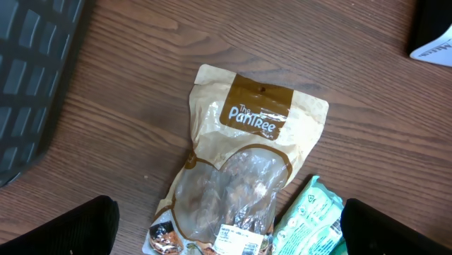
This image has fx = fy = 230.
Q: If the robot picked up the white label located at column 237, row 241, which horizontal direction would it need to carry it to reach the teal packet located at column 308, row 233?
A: right
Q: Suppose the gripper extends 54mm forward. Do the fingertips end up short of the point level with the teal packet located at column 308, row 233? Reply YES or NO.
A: YES
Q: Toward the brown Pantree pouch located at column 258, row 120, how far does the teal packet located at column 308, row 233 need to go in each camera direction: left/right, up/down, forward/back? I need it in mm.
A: left 62mm; up 132mm; back 19mm
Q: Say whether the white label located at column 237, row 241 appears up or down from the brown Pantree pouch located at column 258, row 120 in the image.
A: down
